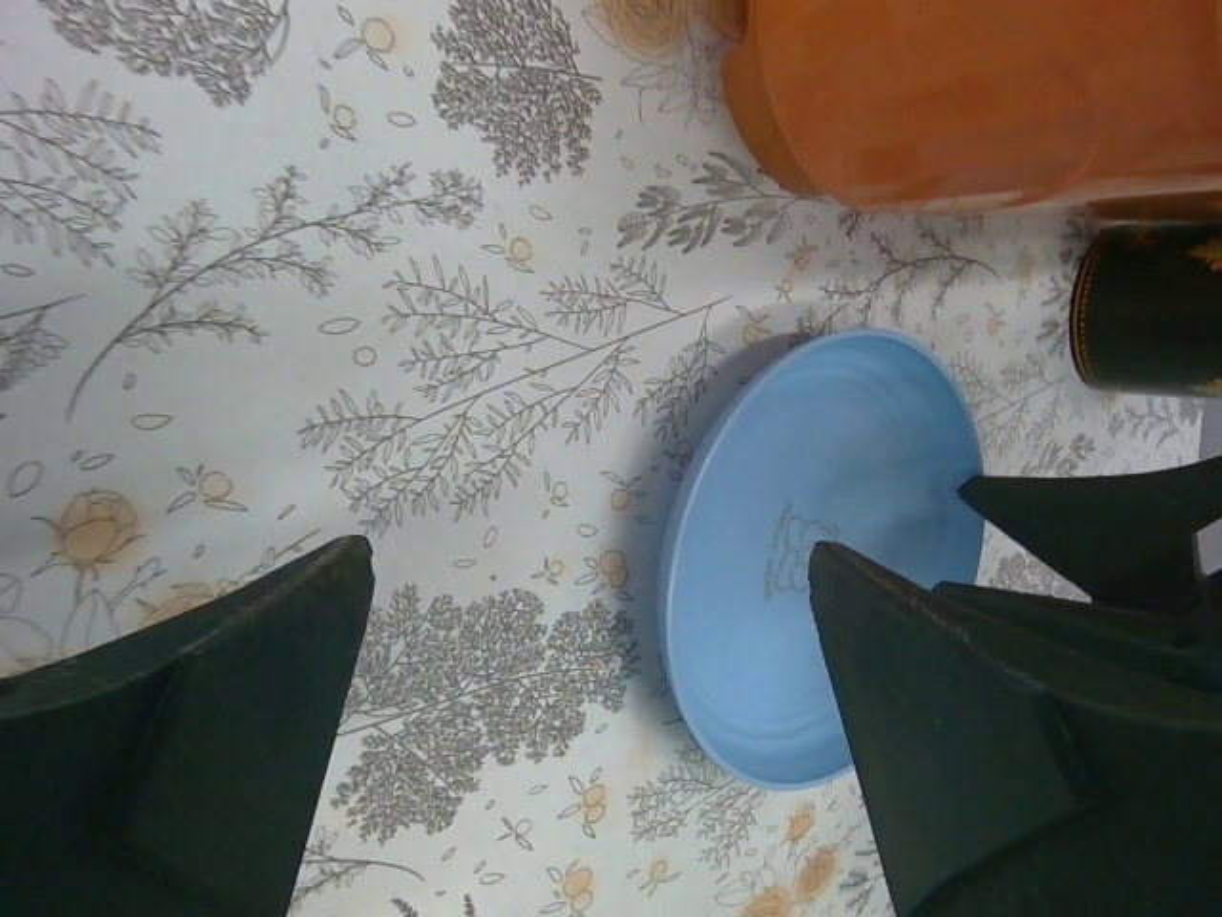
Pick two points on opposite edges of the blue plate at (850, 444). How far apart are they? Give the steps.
True size ~ 19.1 cm
Edge pixels: (691, 731), (937, 362)
Apparent size = sqrt((937 - 691)**2 + (731 - 362)**2) = 443 px
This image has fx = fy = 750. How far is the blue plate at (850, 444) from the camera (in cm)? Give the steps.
Distance from the camera = focal length * true size / apparent size = 750 * 19.1 / 443 = 32.3 cm
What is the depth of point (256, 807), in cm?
10.1
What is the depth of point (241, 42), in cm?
19.3
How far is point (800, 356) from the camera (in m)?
0.281
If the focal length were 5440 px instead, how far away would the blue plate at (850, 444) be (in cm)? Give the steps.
Distance from the camera = focal length * true size / apparent size = 5440 * 19.1 / 443 = 234.5 cm
